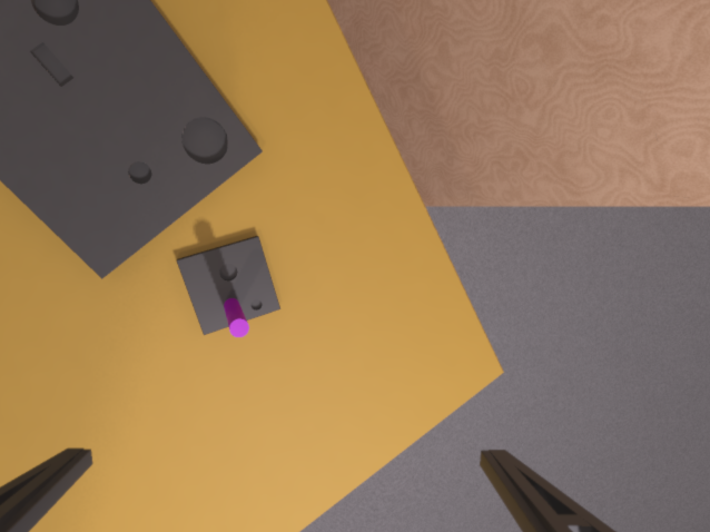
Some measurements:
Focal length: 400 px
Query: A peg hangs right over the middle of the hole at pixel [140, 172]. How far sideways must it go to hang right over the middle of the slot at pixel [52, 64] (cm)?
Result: 7.5 cm
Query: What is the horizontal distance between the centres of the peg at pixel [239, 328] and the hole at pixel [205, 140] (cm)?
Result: 11.8 cm
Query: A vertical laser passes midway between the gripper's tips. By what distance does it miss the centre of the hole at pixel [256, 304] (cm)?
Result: 2.0 cm
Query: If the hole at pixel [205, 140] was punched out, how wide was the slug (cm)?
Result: 3.0 cm
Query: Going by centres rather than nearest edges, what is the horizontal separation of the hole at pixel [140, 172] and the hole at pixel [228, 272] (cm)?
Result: 8.8 cm
